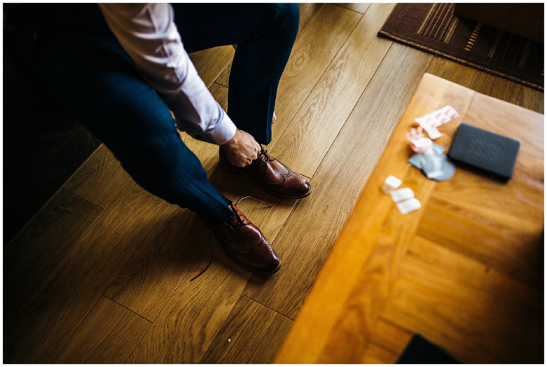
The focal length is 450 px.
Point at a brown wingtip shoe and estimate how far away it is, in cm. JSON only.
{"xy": [270, 176], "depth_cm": 135.0}
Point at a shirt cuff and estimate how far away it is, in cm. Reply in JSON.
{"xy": [221, 130], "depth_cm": 107.1}
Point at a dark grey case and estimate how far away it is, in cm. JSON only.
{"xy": [484, 150], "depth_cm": 97.3}
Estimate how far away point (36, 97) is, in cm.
115.0
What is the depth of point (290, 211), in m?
1.374
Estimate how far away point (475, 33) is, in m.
1.728
